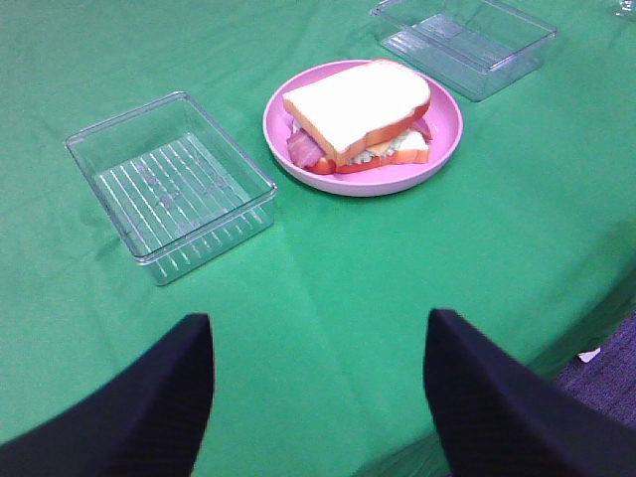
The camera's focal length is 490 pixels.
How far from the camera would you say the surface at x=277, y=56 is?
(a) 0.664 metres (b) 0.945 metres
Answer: (a) 0.664 metres
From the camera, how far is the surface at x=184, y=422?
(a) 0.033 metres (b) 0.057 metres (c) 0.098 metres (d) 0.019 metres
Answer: (c) 0.098 metres
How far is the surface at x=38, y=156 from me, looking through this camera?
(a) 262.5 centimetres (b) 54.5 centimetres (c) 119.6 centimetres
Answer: (b) 54.5 centimetres
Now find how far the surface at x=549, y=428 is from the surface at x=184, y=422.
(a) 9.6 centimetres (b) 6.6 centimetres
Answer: (b) 6.6 centimetres
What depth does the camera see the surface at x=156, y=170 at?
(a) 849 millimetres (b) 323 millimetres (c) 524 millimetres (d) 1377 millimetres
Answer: (c) 524 millimetres
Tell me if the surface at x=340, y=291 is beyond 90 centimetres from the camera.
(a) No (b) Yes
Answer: (a) No
